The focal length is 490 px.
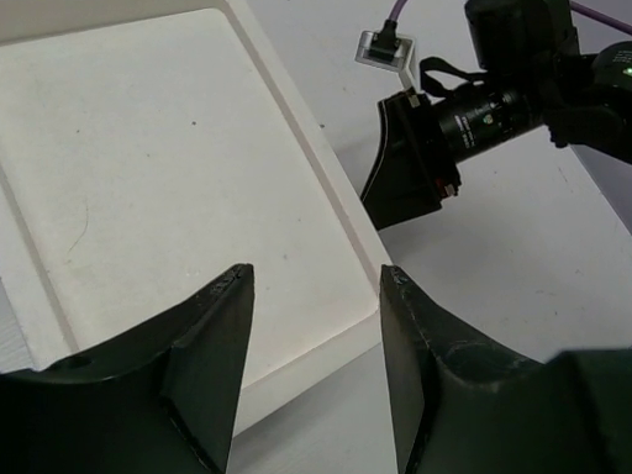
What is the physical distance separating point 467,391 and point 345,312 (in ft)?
0.807

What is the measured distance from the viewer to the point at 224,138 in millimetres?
308

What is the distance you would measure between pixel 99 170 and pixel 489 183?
561mm

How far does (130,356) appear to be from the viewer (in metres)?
0.080

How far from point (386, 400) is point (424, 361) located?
49.5cm

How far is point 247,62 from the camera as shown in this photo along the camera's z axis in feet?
1.089

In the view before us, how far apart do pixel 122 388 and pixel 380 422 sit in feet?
1.679

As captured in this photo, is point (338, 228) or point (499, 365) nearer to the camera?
point (499, 365)

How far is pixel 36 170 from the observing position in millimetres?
264

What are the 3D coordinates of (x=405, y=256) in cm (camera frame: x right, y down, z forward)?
(11.3, 2.4, 60.6)

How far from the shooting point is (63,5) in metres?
0.284

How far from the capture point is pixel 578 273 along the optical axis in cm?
69.3

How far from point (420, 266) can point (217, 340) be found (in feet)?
1.713

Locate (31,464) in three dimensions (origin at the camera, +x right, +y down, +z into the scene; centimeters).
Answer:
(-2.9, 2.3, 5.1)

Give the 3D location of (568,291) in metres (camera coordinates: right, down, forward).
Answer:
(0.359, 0.078, 0.675)

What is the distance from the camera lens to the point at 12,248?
0.219 meters

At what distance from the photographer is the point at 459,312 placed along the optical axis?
23.87 inches

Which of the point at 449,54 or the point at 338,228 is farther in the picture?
the point at 449,54

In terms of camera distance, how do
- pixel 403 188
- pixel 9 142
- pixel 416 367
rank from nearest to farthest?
pixel 416 367 → pixel 9 142 → pixel 403 188

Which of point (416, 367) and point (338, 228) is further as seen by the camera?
point (338, 228)

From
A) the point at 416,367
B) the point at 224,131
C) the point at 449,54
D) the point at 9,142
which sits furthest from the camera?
the point at 449,54

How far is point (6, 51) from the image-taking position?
0.278m

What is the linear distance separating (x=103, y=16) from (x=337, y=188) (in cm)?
18.3
